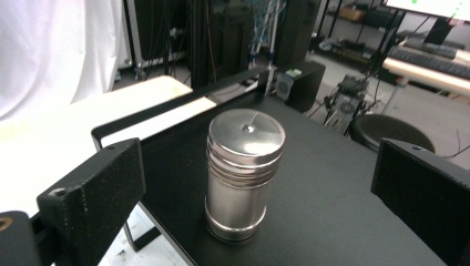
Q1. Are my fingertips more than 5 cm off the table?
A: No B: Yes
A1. B

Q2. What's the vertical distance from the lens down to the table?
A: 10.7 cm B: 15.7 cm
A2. B

